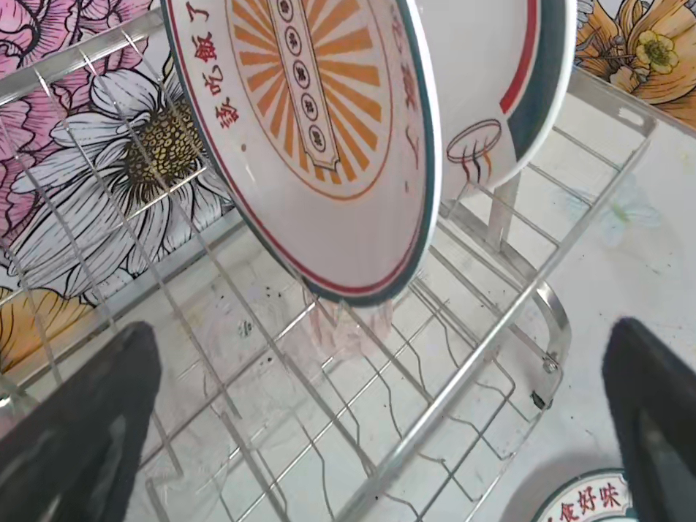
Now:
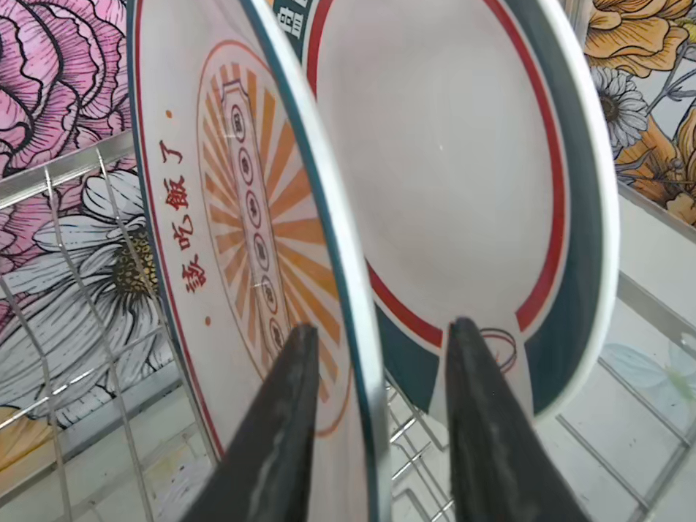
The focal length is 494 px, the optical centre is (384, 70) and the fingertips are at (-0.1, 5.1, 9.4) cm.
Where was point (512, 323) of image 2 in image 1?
[497, 110]
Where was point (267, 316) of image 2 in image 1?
[307, 125]
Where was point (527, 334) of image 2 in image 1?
[508, 113]
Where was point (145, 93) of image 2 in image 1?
out of view
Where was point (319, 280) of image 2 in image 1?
[365, 78]
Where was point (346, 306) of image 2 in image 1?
[416, 61]
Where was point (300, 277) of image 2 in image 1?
[344, 82]
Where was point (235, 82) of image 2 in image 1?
out of view
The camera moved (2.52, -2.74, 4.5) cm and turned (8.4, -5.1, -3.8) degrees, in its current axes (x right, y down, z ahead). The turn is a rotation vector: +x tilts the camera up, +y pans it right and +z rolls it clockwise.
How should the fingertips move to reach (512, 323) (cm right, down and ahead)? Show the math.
Match in image 1: (497, 110)
Lens distortion: small, but non-square pixels can throw off triangulation
Estimated depth ≈ 16.6 cm
Right of the camera ≈ 4.3 cm
Down from the camera ≈ 8.0 cm
Offset = (right, down, depth) - fingertips = (4.3, 8.0, 16.6) - (-0.1, 5.1, 9.4) = (4.4, 2.9, 7.2) cm
Between the fingers? no
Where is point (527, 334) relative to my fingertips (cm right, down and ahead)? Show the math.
Match in image 1: (508, 113)
Lens distortion: small, but non-square pixels can throw off triangulation
Estimated depth ≈ 15.9 cm
Right of the camera ≈ 4.6 cm
Down from the camera ≈ 8.0 cm
Offset = (right, down, depth) - fingertips = (4.6, 8.0, 15.9) - (-0.1, 5.1, 9.4) = (4.7, 2.9, 6.5) cm
Between the fingers? no
